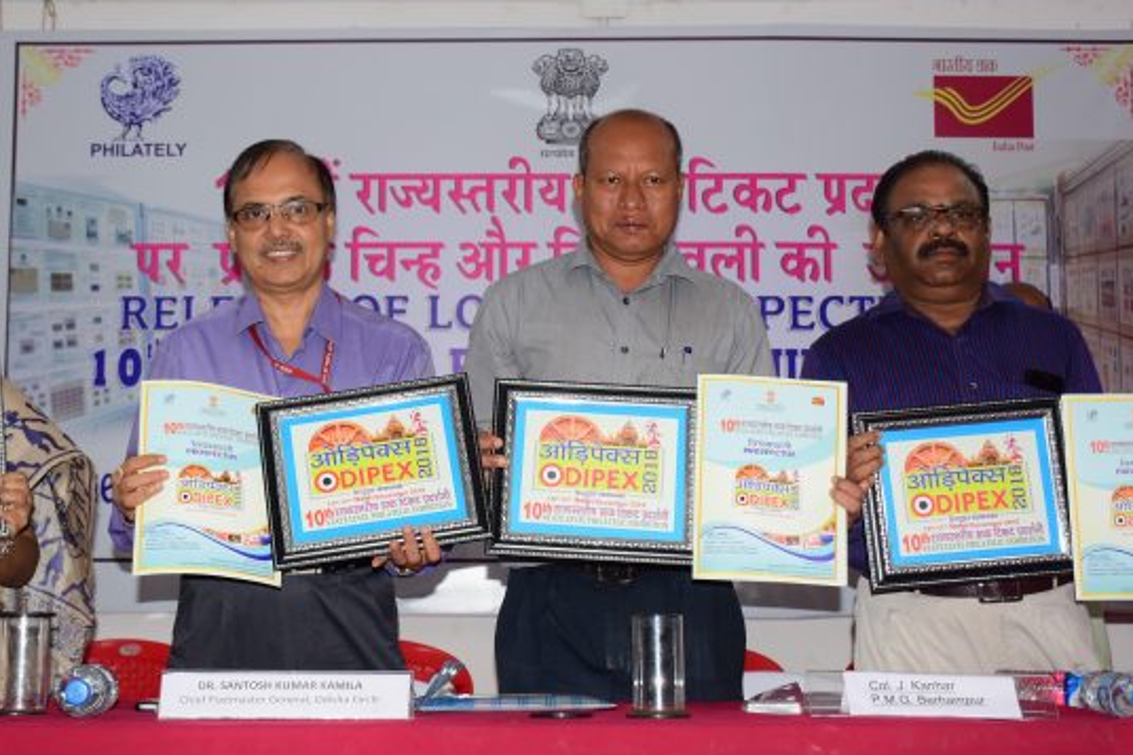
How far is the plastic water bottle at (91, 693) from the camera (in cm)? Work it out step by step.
Edges: (57, 691), (119, 691)
Actual size ≈ 11.1 cm
Apparent size = 119 - 57 = 62 px
Focal length ≈ 1400 px
Depth = focal length · actual size / apparent size = 1400 · 11.1 / 62 = 250.6 cm
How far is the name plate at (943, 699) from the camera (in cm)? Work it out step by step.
Edges: (843, 693), (1018, 699)
Actual size ≈ 30.5 cm
Apparent size = √((1018 - 843)² + (699 - 693)²) = 175 px
Depth = focal length · actual size / apparent size = 1400 · 30.5 / 175 = 244.0 cm
